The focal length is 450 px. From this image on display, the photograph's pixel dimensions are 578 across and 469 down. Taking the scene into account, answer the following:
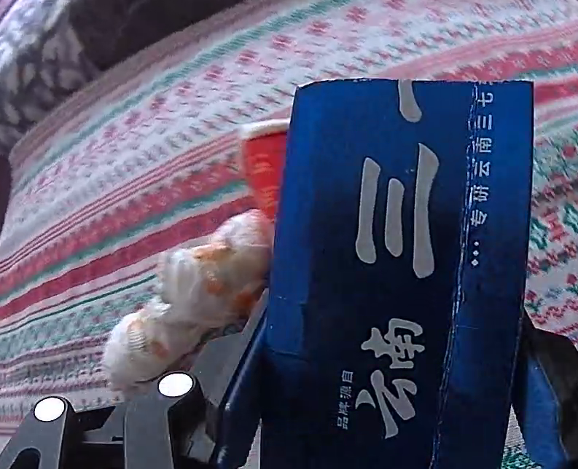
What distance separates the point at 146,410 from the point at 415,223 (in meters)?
0.06

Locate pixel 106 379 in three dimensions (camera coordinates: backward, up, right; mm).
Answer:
(-268, -95, -123)

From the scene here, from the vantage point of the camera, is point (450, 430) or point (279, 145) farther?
point (279, 145)

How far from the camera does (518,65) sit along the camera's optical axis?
0.20 meters

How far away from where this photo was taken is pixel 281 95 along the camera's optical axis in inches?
10.71

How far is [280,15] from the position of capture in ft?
1.05

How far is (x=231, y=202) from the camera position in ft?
0.86

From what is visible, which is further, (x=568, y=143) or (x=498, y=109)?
(x=568, y=143)

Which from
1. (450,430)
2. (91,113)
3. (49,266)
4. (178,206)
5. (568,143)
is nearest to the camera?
(450,430)

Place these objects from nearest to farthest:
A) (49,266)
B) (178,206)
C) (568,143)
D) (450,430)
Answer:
(450,430) < (568,143) < (178,206) < (49,266)

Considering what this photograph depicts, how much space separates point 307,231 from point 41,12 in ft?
1.78

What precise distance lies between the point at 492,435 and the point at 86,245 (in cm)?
31.0

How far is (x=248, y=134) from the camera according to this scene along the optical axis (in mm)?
217

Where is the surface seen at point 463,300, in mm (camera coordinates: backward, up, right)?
(-84, -14, 34)

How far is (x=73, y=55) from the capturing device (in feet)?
1.44

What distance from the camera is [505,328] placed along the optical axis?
81mm

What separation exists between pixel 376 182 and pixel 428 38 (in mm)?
194

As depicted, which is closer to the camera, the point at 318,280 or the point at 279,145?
the point at 318,280

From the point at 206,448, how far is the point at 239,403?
0.044ft

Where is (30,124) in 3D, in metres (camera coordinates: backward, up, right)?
(-0.507, 0.129, -0.346)

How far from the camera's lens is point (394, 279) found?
0.291 ft

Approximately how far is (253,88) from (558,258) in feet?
0.70

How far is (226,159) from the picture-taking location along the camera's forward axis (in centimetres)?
27.2
